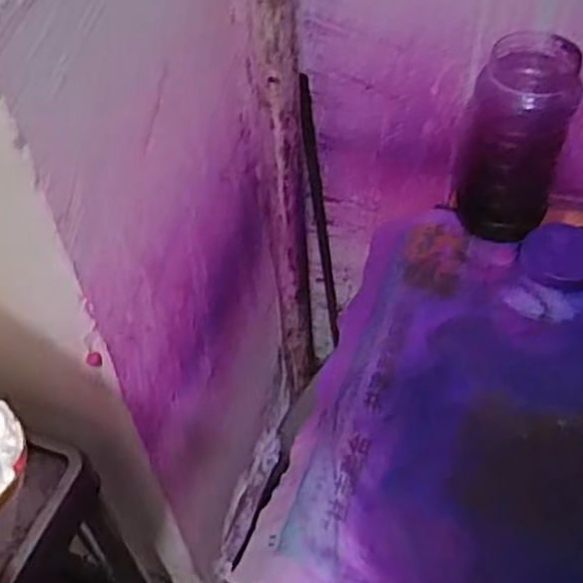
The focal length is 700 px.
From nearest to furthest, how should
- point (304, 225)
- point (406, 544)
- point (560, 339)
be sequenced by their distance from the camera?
point (406, 544)
point (560, 339)
point (304, 225)

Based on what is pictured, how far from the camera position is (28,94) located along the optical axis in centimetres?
31.0

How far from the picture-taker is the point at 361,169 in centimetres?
73.0

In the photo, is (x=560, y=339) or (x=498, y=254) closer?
(x=560, y=339)

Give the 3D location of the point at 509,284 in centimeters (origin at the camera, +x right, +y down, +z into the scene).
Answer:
(18.5, -0.6, 59.5)

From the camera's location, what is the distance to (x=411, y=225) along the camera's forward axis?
66.4 cm

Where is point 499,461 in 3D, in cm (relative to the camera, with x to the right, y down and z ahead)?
(15.4, 12.6, 51.8)

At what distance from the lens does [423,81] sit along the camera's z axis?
0.629m

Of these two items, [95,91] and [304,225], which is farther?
[304,225]

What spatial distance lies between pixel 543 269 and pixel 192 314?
296mm

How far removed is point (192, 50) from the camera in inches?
17.46

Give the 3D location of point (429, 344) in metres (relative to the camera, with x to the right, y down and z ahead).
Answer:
(0.110, 0.042, 0.560)

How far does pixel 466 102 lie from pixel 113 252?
0.363m

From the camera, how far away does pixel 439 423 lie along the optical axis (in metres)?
0.533

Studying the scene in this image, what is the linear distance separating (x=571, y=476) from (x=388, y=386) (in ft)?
0.478

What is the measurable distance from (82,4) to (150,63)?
0.246 feet

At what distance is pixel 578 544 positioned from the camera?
0.495m

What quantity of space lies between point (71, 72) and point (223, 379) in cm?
39.5

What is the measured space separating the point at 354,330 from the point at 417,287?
0.064m

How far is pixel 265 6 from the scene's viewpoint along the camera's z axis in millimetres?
459

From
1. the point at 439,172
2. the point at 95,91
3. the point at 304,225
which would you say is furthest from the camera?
the point at 304,225

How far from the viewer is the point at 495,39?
56.8 centimetres

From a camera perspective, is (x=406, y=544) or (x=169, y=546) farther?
(x=169, y=546)
